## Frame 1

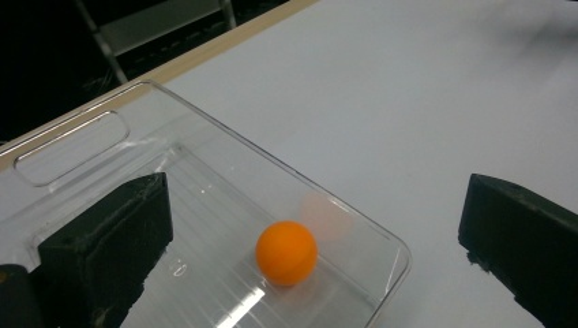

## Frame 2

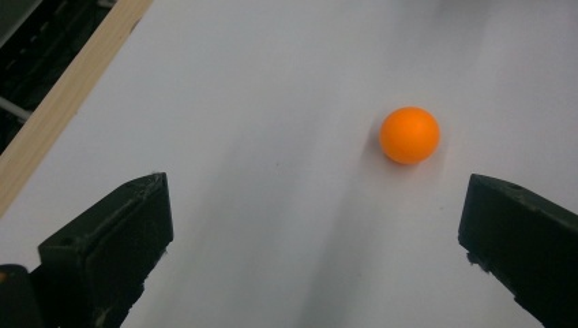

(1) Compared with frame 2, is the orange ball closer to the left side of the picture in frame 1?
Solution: Yes
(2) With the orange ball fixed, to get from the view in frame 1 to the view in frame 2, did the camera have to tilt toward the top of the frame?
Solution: No
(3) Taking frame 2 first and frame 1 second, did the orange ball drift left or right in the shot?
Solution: Left
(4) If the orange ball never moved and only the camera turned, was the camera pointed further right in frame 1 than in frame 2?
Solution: Yes
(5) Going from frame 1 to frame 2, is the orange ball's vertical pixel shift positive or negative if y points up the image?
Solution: Positive
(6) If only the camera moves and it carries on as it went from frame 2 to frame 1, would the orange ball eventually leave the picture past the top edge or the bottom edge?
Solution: The bottom edge
